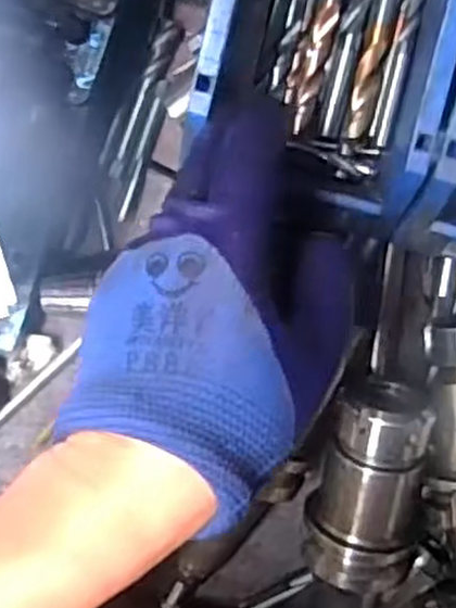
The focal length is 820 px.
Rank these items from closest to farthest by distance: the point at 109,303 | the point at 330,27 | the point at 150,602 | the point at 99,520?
the point at 99,520, the point at 109,303, the point at 330,27, the point at 150,602

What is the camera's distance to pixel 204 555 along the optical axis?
45.7cm

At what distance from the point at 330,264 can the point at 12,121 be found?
0.197 metres

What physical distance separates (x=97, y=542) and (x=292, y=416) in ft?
0.246

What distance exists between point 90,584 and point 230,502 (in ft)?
0.168

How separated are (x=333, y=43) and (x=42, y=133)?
0.154 metres

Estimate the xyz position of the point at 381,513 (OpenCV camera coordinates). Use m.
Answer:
(0.079, 0.107, 0.422)

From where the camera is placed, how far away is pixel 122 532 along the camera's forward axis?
26.3cm

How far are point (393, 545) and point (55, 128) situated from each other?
0.917ft

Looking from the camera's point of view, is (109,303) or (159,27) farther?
(159,27)

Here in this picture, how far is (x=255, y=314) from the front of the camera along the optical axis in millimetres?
269

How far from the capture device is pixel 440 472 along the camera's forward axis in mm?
411

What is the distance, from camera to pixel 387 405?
0.439 meters

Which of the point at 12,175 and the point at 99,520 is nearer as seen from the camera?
the point at 99,520

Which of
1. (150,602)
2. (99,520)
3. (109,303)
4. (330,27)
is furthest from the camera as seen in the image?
(150,602)

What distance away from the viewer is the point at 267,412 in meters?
0.271

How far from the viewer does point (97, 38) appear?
388 millimetres

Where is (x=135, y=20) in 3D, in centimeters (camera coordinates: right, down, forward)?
(-4.8, -14.6, 41.7)

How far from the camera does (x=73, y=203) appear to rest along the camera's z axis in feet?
1.425

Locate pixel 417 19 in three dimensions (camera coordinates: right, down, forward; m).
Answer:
(0.089, -0.134, 0.380)

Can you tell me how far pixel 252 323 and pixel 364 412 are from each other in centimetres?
14.9

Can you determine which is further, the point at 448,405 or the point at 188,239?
the point at 448,405

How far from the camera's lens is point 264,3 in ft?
1.233
